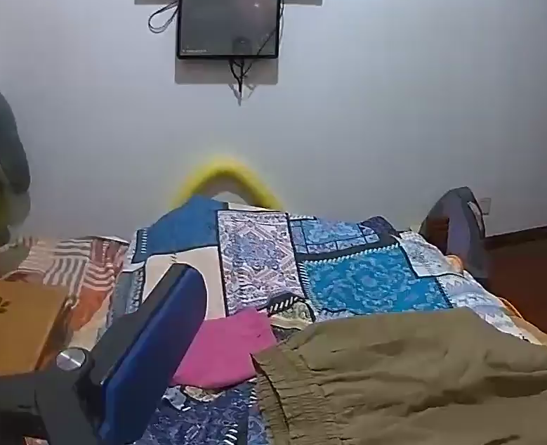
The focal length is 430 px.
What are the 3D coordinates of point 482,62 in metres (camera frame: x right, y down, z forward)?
(0.931, -0.715, 1.687)

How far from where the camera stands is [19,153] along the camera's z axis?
4.947 feet

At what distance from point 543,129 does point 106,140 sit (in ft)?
6.80

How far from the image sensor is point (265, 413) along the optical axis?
46.4cm

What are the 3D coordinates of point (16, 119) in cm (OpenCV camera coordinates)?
(-110.1, -35.1, 153.7)

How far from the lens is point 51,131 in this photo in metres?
1.58

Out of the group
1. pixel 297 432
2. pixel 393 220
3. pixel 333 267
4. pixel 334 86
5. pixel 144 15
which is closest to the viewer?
pixel 297 432

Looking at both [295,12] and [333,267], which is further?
[295,12]

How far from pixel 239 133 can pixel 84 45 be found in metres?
0.73

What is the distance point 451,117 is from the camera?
5.794ft

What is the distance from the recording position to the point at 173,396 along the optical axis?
23.05 inches

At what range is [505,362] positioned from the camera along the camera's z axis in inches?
18.50

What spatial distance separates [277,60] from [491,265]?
135.0cm

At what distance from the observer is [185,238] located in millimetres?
946

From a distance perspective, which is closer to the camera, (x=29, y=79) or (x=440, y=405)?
(x=440, y=405)

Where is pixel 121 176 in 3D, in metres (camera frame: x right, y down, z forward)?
(-0.624, -0.162, 1.677)

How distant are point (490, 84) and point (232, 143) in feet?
3.95

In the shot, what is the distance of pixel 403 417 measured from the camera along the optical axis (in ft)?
1.39

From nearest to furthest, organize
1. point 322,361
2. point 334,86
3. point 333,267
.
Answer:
point 322,361, point 333,267, point 334,86

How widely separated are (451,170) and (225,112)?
1054mm

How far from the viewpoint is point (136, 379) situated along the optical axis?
0.09 metres

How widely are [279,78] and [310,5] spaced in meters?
0.32
